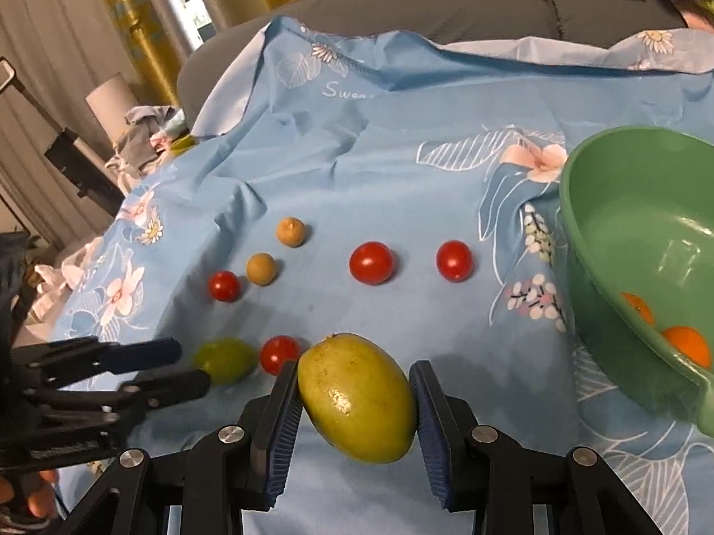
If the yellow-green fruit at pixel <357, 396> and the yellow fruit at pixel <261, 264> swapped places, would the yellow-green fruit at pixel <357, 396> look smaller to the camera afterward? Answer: Yes
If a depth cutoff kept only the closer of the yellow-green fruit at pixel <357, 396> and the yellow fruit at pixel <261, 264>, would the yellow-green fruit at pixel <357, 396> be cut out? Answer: No
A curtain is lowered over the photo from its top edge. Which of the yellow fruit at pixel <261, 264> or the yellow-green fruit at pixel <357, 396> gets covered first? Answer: The yellow fruit
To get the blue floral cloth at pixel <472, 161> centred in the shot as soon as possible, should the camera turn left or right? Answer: Right
